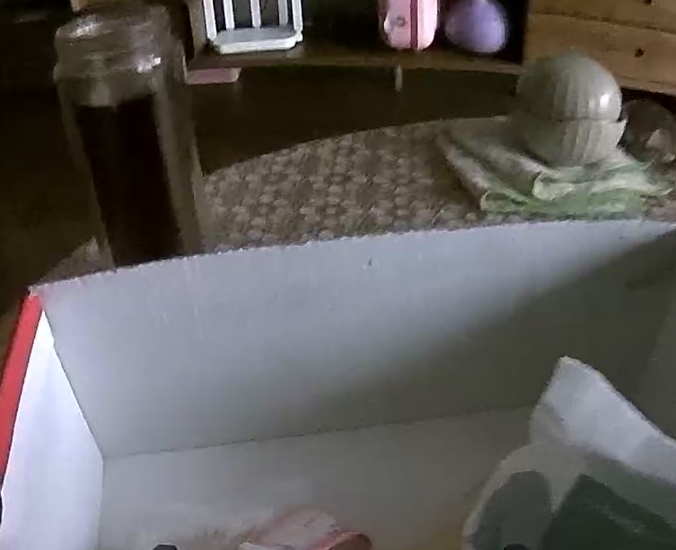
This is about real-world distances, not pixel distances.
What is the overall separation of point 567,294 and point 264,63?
5.267 ft

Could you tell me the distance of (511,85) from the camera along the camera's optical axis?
1779 mm

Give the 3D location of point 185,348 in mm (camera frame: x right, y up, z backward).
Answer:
(-63, -29, -273)

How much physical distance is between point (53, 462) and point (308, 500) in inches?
4.45

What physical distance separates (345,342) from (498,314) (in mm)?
67

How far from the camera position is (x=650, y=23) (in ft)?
4.865

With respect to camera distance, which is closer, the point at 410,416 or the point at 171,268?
the point at 171,268

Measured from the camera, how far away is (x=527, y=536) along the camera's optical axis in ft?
0.667

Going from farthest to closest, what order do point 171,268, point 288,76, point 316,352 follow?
point 288,76 → point 316,352 → point 171,268

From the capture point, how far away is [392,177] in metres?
0.511

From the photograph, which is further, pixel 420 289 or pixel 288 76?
pixel 288 76

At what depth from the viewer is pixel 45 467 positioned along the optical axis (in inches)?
8.75

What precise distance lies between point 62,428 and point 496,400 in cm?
19.8

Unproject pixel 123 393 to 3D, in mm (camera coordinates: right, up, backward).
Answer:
(-94, -50, -281)

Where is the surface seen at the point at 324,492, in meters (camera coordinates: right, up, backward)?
(-0.006, -0.096, -0.288)

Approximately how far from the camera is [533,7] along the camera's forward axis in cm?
151.8

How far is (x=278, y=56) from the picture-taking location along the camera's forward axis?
1750 mm

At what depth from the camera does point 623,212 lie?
0.469 m

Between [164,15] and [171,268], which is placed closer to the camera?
[171,268]

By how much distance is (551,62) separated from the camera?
0.481 metres

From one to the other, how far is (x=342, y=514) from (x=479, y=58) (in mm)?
1564

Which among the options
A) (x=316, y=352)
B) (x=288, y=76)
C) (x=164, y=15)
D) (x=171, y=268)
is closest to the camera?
(x=171, y=268)

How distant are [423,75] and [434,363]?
1737 mm
